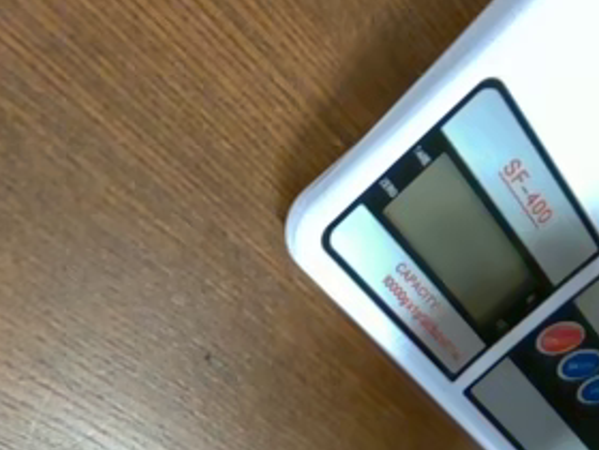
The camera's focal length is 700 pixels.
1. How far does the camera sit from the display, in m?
Approx. 0.176 m
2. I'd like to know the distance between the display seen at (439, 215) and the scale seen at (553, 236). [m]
Approx. 0.036 m
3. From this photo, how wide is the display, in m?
Approx. 0.021 m
